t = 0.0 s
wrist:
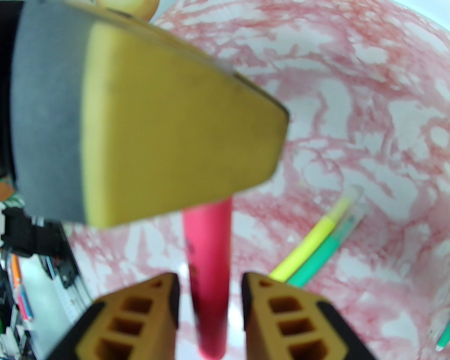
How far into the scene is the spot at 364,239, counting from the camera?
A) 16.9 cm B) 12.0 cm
A
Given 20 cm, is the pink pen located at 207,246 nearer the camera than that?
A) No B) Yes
B
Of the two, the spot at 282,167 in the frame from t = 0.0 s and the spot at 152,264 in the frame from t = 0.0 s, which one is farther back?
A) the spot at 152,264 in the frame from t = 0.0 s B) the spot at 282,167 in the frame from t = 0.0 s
A
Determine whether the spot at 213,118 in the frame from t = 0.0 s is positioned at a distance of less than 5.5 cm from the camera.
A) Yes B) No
A
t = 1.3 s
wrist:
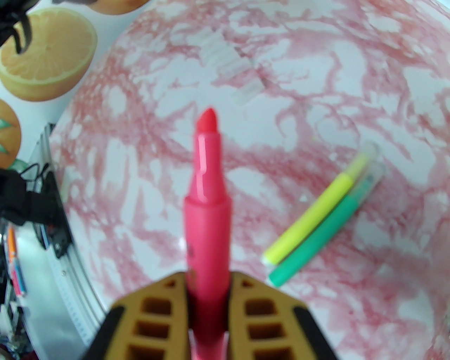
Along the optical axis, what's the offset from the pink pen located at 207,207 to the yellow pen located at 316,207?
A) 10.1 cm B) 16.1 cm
A
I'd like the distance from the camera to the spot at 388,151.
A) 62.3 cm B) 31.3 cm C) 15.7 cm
C
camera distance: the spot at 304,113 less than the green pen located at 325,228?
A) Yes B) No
B
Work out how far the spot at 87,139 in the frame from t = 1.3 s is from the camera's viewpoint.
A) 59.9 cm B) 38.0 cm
B
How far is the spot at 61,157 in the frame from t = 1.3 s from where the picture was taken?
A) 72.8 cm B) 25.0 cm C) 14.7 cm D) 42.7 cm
D
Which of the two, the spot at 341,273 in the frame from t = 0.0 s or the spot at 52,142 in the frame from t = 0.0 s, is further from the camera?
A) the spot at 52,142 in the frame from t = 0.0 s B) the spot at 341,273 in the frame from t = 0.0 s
B
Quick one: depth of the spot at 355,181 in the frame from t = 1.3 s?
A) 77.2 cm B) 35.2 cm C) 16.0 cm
C
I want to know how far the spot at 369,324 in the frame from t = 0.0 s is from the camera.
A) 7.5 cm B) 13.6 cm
B
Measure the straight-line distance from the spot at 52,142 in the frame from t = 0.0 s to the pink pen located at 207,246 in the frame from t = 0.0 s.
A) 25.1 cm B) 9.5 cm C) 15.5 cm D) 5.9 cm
D
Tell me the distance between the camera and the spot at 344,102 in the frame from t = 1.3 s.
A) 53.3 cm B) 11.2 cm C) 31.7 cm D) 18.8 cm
D
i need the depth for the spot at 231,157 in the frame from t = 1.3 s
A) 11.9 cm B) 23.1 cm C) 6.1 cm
B
